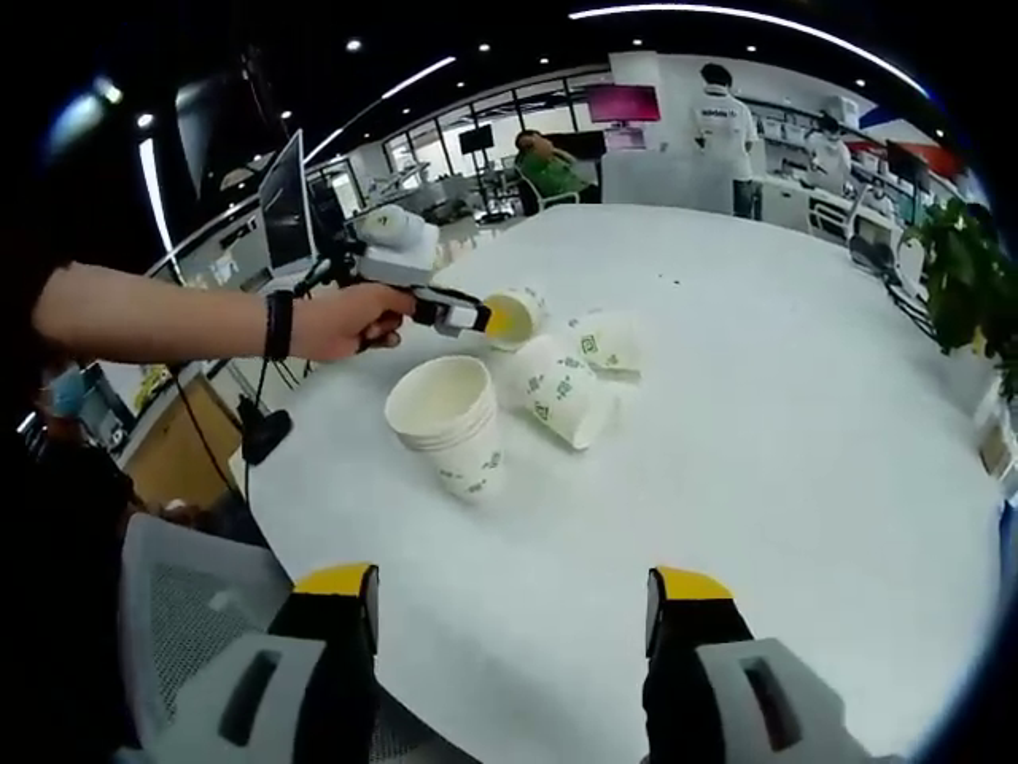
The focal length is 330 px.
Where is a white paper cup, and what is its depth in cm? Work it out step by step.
Pixel: (606, 338)
Edges: (606, 312), (606, 368)
Apparent size = 368 - 312 = 56 px
True size: about 5.5 cm
Distance from the camera = focal length * true size / apparent size = 330 * 5.5 / 56 = 32.4 cm
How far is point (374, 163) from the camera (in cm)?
434.5
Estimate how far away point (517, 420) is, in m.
0.321
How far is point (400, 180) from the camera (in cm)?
390.3
